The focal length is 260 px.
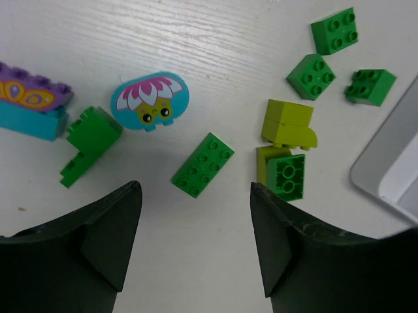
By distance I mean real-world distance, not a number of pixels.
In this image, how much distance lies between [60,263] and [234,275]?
11.55 inches

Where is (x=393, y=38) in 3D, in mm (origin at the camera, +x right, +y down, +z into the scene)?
(201, -128, 270)

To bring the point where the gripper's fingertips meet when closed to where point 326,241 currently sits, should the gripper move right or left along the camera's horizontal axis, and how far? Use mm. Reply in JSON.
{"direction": "right", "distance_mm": 37}

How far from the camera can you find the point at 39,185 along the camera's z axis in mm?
236

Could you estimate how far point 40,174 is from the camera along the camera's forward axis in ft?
0.765

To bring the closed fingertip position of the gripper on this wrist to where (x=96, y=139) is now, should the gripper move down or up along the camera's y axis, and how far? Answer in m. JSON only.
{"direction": "up", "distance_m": 0.032}

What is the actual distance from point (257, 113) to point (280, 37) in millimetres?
74

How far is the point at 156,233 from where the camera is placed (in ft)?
0.918

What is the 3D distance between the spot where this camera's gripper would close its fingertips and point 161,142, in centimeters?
11.1

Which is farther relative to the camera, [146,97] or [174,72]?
[174,72]

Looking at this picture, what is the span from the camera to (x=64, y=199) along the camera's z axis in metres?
0.245

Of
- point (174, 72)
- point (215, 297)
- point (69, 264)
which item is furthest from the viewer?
point (215, 297)

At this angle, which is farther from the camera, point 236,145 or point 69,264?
point 236,145

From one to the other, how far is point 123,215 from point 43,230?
42 millimetres

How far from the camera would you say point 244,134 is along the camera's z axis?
0.266 meters

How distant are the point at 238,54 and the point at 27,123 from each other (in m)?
0.186

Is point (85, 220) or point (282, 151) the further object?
point (282, 151)

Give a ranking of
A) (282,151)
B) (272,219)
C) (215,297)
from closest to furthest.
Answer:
(272,219) < (282,151) < (215,297)

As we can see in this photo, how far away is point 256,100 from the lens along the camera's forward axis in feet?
0.843

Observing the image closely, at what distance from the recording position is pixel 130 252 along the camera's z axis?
0.420 feet

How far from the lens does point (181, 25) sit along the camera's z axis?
0.721 ft

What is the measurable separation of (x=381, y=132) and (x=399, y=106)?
3.5cm

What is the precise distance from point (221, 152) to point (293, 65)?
11.3 centimetres

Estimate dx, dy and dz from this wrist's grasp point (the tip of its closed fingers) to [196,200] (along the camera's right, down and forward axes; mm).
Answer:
(-2, 28, 128)

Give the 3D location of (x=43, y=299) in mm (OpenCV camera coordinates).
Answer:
(-41, 36, 65)

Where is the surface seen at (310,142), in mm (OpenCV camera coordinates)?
(104, -16, 249)

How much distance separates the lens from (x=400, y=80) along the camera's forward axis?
288 millimetres
